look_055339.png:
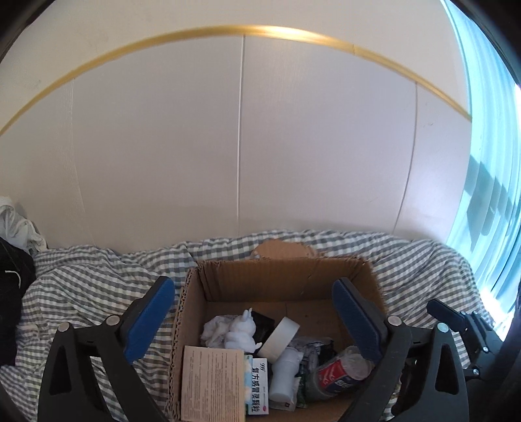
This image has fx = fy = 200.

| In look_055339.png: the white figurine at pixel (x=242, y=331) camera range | 0.262 m |
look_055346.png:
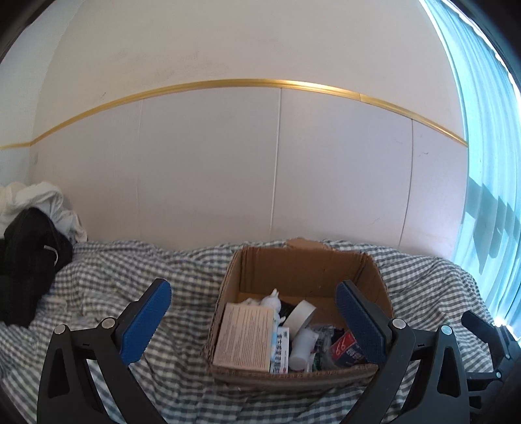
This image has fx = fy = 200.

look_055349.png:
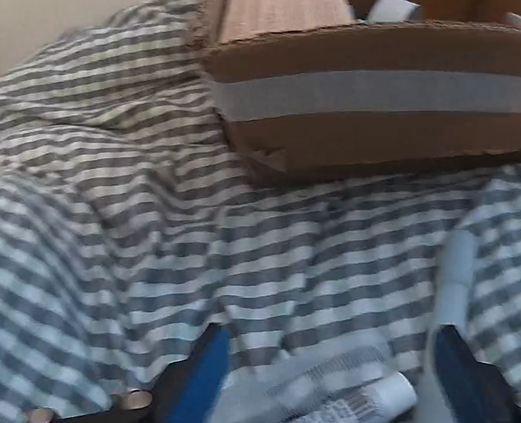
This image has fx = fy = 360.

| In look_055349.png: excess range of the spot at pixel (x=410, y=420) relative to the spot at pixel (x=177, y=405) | 0.066 m |
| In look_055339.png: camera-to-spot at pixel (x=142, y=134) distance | 0.308 m |
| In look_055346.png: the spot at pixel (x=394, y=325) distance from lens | 0.060 m |
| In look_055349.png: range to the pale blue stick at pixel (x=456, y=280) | 0.170 m |
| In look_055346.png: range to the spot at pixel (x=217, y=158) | 0.472 m |
